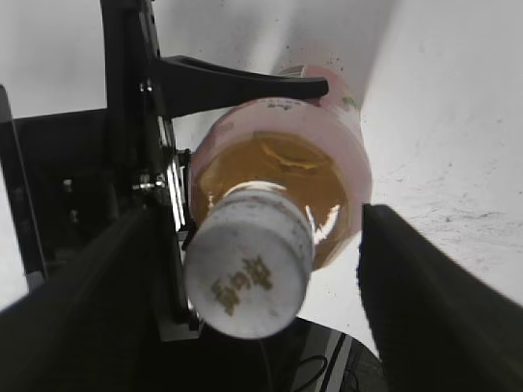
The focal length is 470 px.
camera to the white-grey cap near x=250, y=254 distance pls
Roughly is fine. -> 10 cm.
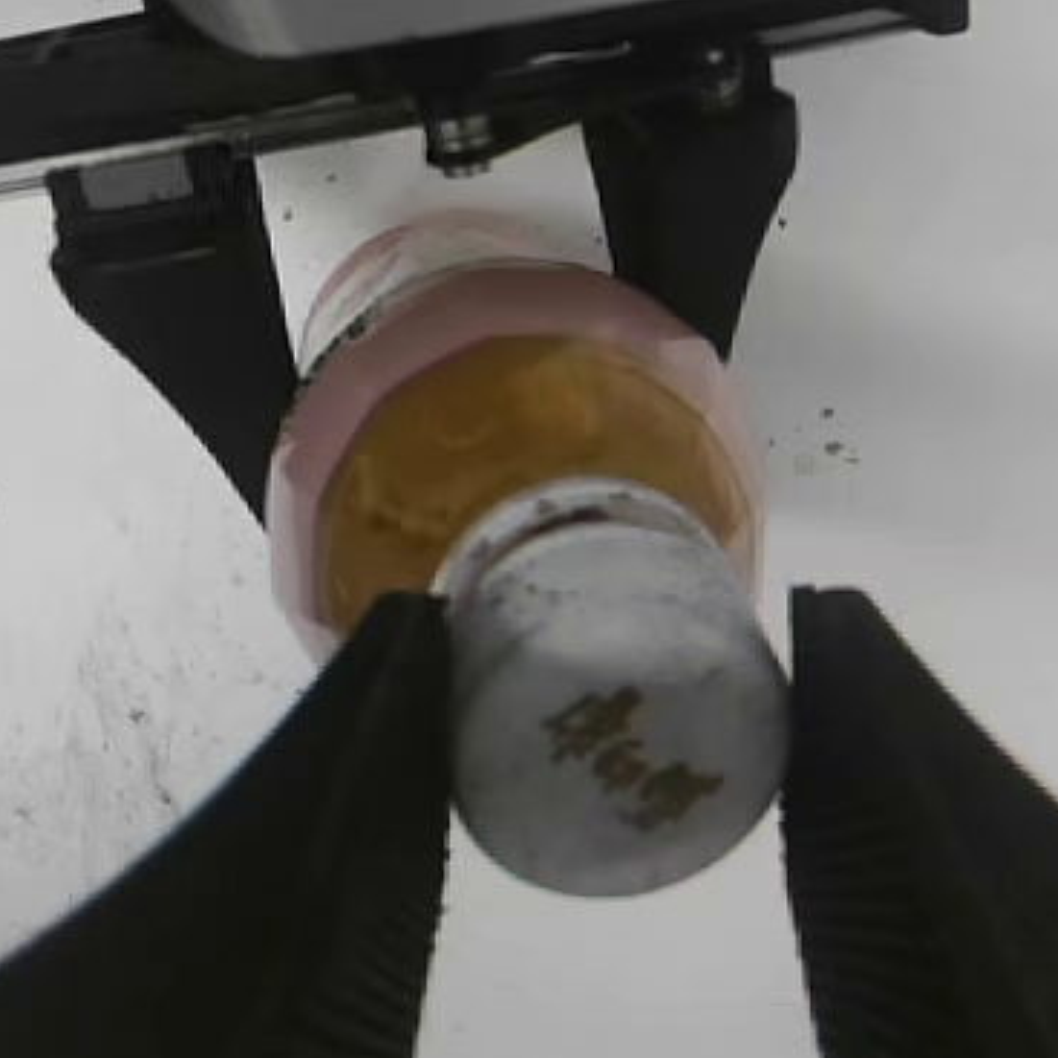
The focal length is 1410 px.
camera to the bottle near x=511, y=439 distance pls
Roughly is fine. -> 15 cm.
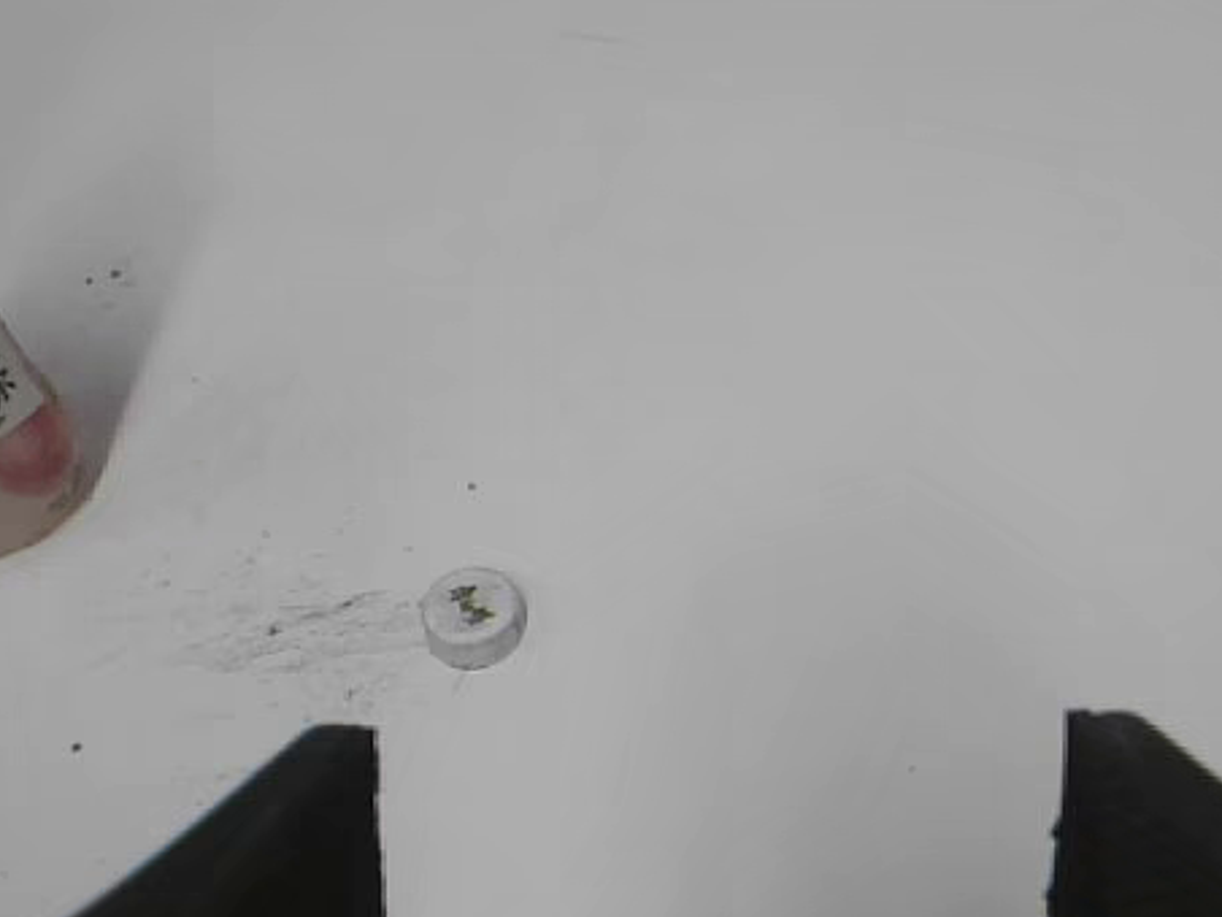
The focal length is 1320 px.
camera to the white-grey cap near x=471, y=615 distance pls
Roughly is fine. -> 39 cm.
